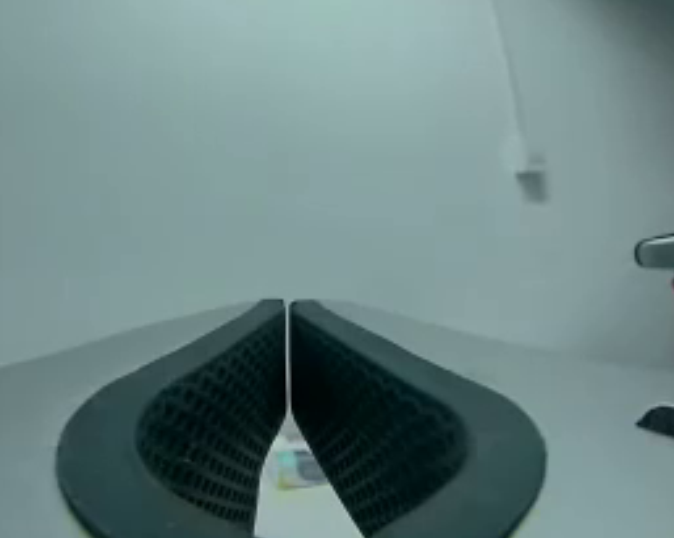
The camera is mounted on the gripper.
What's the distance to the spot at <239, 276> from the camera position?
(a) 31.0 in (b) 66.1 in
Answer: a
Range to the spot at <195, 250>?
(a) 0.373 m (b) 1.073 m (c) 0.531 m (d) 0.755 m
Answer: d
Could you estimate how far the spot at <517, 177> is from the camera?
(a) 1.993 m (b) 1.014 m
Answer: b
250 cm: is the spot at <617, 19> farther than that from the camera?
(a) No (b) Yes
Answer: a
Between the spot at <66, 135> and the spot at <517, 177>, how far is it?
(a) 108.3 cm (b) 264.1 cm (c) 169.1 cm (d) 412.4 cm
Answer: a
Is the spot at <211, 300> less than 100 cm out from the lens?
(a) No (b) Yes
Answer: b
